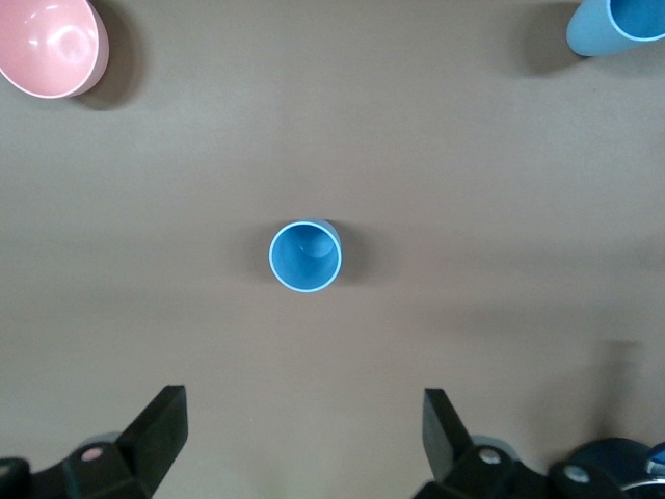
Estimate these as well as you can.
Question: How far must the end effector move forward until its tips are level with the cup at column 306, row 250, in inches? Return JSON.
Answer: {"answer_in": 15.0}

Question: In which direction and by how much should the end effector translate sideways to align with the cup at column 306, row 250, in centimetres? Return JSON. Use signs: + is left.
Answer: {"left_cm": 2.5}

